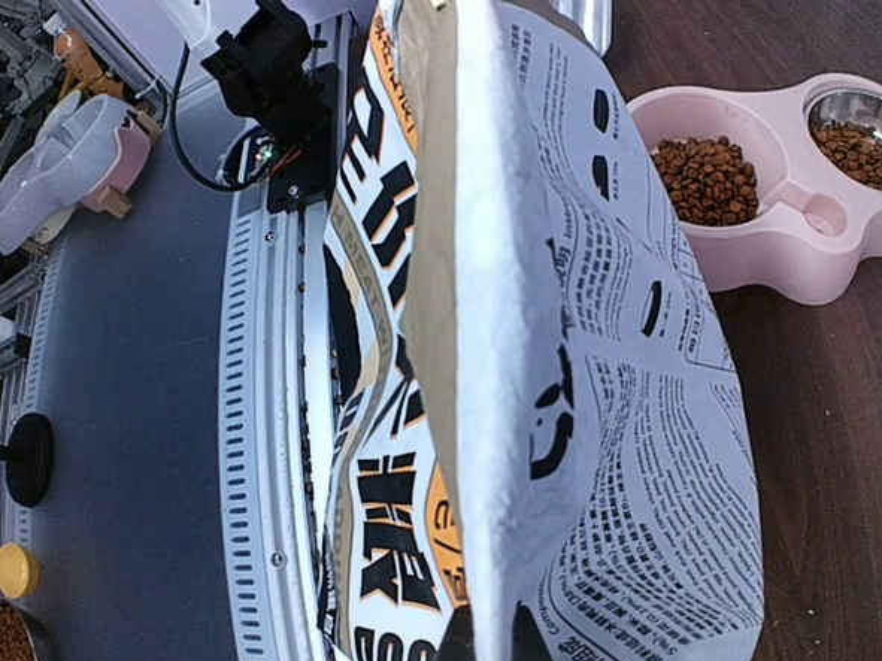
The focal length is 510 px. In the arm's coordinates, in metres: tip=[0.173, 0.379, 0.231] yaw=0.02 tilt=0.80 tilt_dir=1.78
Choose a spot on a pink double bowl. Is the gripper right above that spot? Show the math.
Pink double bowl: pixel (821, 223)
Spot straight below the gripper: (561, 568)
Error right in the image ≈ 0.193 m
Error up in the image ≈ 0.197 m
Image right, in the arm's axes = (cos(yaw), sin(yaw)) = (cos(0.02), sin(0.02)) = (1.000, 0.020)
Image up, in the arm's axes = (-sin(yaw), cos(yaw)) = (-0.020, 1.000)
Move = error right · image right + error up · image up = 0.193 · (1.000, 0.020) + 0.197 · (-0.020, 1.000) = (0.189, 0.201) m
Goal = tip + move = (0.173, 0.379) + (0.189, 0.201) = (0.362, 0.580) m
Distance to move = √(0.189² + 0.201²) = 0.276 m
Lined up (within 0.02 m)? 0.276 ≥ 0.02, so no
